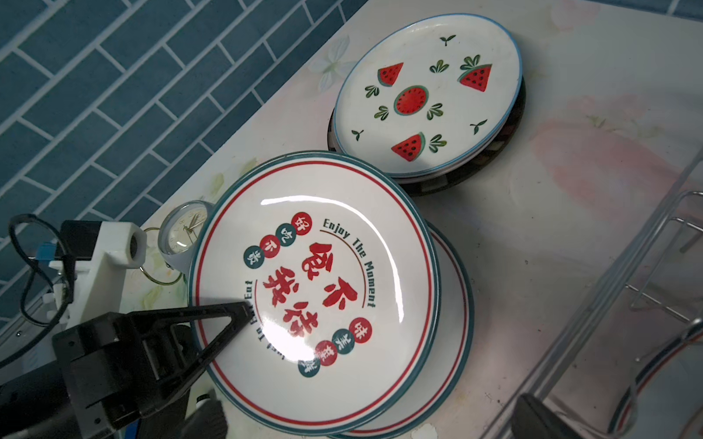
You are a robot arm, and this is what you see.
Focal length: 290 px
Could you tell me how far apart the matching plate seen at <450, 332> and the spot at pixel <305, 399> really are? Measure in mm. No need to be exact. Say it as you would aloud.
=> One hundred twenty-four millimetres
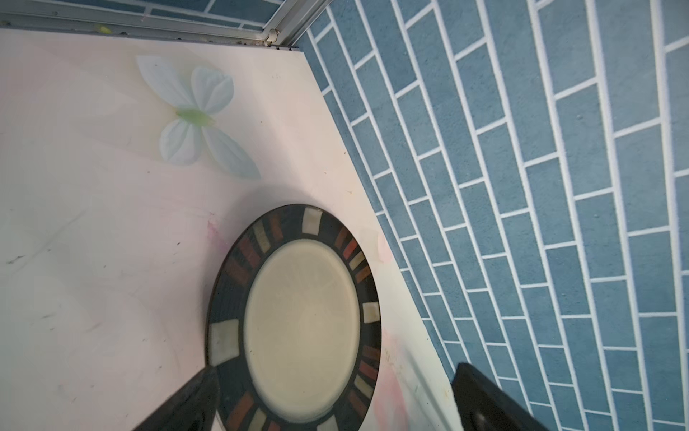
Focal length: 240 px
Could you tell me how far apart the dark-rimmed plate seen at <301, 324> and the spot at pixel <489, 229> really are? Measure in mm. No need to be exact. Say it as you would aloud.
=> Three hundred twenty-nine millimetres
